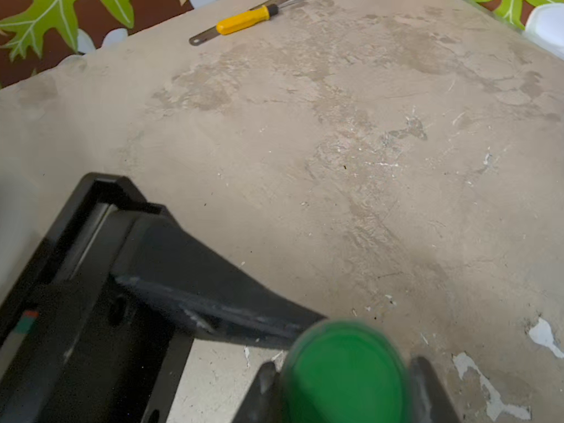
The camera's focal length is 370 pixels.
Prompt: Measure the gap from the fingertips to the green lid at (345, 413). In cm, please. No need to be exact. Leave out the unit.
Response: 1

